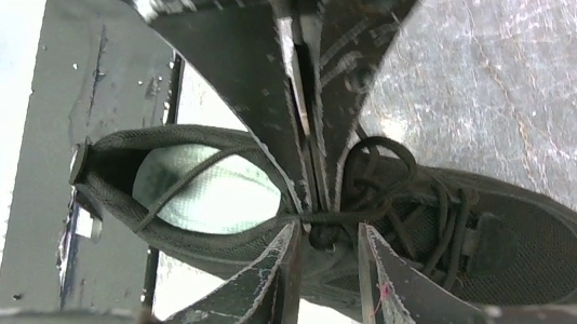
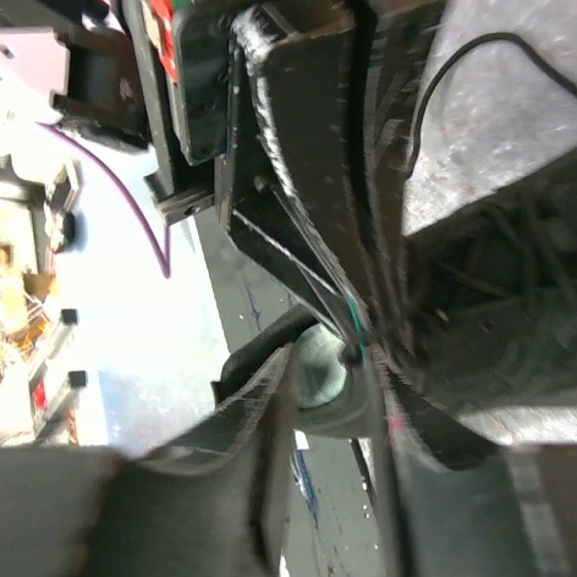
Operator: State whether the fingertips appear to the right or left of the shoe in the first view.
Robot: Left
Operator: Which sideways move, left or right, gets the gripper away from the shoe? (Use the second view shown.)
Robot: Left
